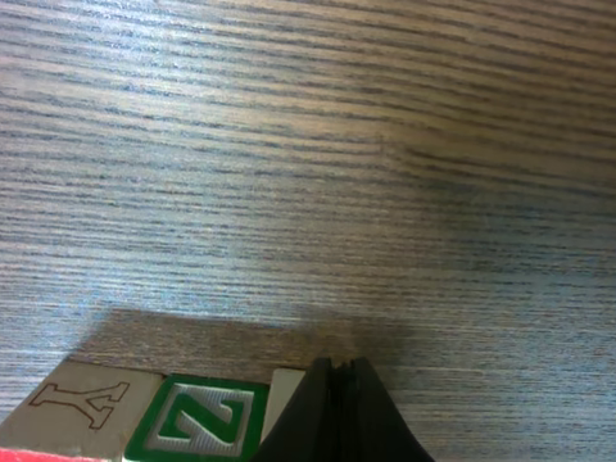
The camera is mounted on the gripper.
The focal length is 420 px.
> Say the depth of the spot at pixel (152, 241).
11.1 centimetres
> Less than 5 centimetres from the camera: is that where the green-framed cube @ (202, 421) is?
nope
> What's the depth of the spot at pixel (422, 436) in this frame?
12.8 centimetres
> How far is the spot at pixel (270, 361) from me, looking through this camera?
12.1 centimetres
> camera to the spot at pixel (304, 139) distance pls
10.0 centimetres
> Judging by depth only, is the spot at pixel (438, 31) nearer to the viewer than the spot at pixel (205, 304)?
yep
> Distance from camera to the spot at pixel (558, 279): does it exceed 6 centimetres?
yep
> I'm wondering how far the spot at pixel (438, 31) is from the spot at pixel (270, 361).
9.6 centimetres
